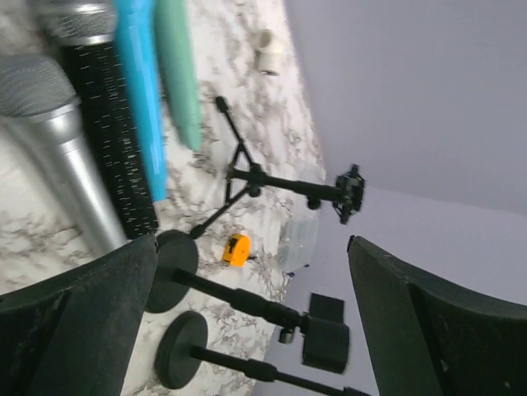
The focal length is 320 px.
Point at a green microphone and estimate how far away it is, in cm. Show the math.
Pixel: (170, 24)
Opposite edges: (162, 77), (195, 72)
Span in the image = sqrt((195 - 162)^2 + (77 - 72)^2) = 33 px
Physical span: about 3.5 cm
Distance = focal length * physical span / span in the image = 320 * 3.5 / 33 = 33.9 cm
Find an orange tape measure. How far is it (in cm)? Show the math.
Pixel: (236, 252)
Opposite edges: (232, 264), (242, 235)
Span in the image = sqrt((242 - 232)^2 + (264 - 235)^2) = 31 px
Physical span: about 5.4 cm
Distance = focal length * physical span / span in the image = 320 * 5.4 / 31 = 55.7 cm
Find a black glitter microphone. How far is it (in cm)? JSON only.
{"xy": [79, 26], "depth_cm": 22.1}
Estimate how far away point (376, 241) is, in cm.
97.0
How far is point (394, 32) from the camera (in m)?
0.544
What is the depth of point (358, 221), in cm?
101.4
